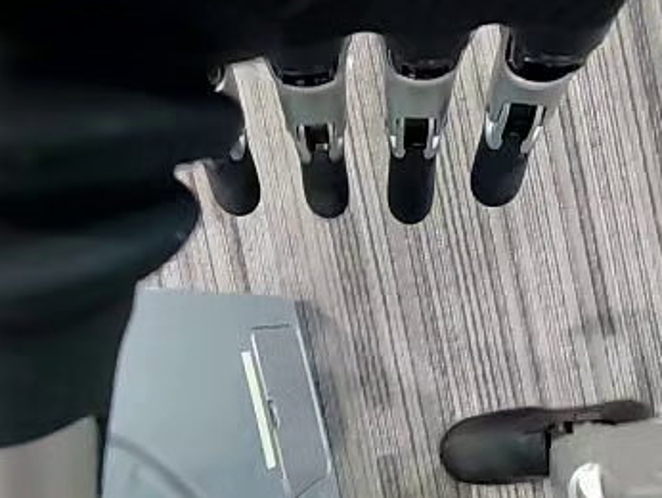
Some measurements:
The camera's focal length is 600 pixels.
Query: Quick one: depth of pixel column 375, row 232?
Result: ~558 millimetres.
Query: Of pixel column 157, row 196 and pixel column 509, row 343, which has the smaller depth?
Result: Pixel column 157, row 196.
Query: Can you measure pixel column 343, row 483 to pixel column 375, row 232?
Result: ~234 millimetres.
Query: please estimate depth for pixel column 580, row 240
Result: ~506 millimetres.
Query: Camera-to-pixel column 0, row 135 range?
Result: ~50 millimetres.
